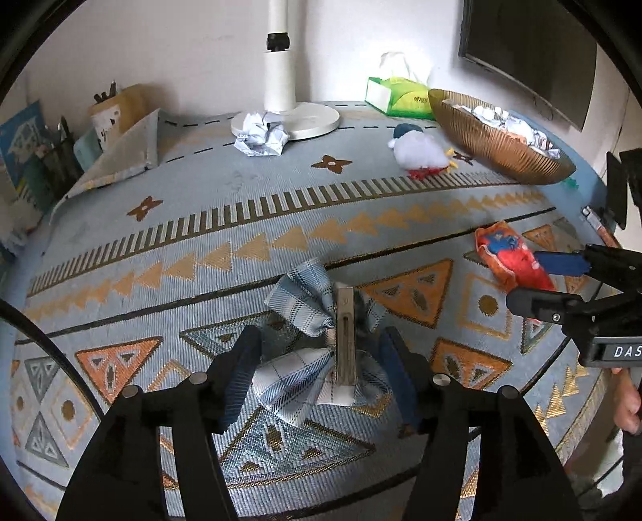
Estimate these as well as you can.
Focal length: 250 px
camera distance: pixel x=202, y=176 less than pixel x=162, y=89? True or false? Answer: true
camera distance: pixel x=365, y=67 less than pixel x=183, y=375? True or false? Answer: false
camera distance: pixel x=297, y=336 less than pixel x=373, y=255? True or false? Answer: true
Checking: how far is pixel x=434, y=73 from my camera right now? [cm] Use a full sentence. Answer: The camera is separated from pixel x=434, y=73 by 37.2 cm.
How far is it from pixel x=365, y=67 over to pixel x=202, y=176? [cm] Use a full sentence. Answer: distance from pixel x=365, y=67 to pixel x=202, y=176 is roughly 37.5 cm
